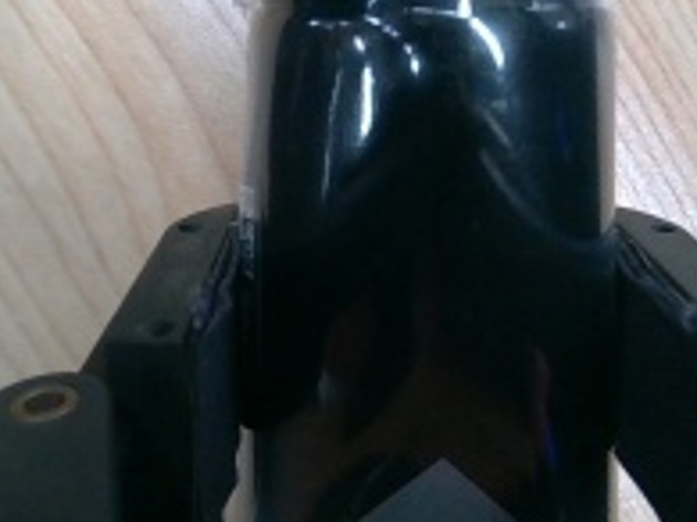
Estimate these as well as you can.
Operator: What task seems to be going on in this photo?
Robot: A shiny black object is being grasped.
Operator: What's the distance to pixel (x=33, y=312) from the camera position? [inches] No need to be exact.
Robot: I'd estimate 6 in.
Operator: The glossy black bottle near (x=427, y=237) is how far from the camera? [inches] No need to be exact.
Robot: Approximately 3 in.
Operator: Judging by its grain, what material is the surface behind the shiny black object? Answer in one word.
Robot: Wood
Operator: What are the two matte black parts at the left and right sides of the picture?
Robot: Gripper fingers
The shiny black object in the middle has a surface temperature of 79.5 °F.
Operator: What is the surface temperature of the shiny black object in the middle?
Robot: Its surface temperature is 79.5 °F.
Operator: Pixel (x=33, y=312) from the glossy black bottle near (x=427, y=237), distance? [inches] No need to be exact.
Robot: Estimated: 4 in.
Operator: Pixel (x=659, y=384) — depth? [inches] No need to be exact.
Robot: 3 in.
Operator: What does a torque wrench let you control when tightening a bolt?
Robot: How much torque is applied
